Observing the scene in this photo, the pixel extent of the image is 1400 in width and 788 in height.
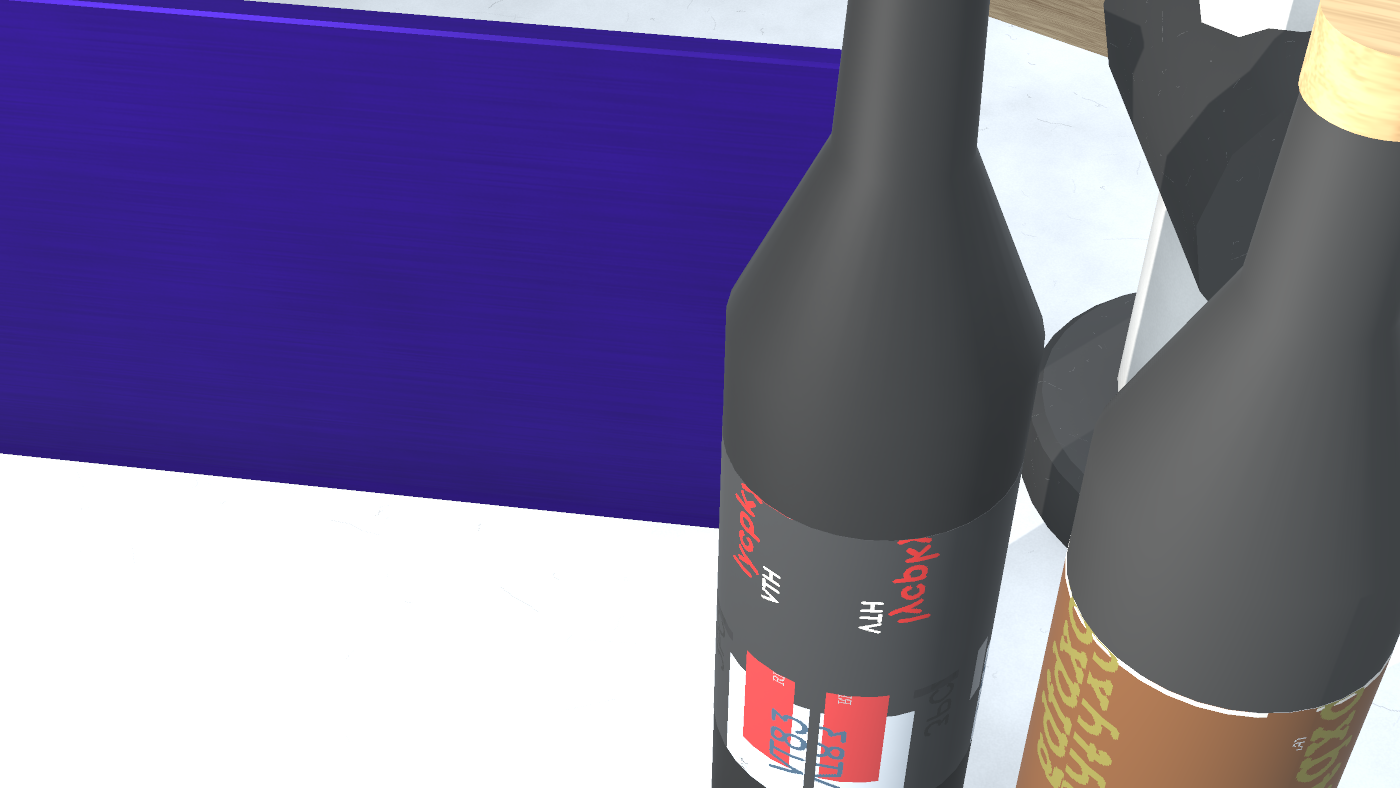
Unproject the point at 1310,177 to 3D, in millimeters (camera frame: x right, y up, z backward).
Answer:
(113, 40, -346)

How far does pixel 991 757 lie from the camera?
0.58 metres

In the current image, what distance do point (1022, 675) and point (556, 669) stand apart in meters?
0.15

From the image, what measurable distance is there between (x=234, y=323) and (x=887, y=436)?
0.26 meters

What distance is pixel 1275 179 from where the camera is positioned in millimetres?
358

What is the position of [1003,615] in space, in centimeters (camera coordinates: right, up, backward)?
(10.1, -7.4, -62.3)

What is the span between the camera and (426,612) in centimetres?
62.0

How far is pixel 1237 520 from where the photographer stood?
0.38 metres

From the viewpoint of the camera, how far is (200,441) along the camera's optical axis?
2.126 feet

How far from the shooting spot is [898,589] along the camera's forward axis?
0.45 m

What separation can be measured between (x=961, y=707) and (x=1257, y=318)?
0.567 ft

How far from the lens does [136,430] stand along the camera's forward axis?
648mm

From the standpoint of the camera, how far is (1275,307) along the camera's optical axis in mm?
365

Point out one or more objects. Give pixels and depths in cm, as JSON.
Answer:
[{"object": "laptop", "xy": [386, 246], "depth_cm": 56.2}]

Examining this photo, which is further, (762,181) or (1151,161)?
(1151,161)

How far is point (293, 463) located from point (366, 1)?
33.2 cm

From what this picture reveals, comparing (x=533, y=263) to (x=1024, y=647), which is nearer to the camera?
(x=533, y=263)

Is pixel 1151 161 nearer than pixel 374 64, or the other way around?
pixel 374 64
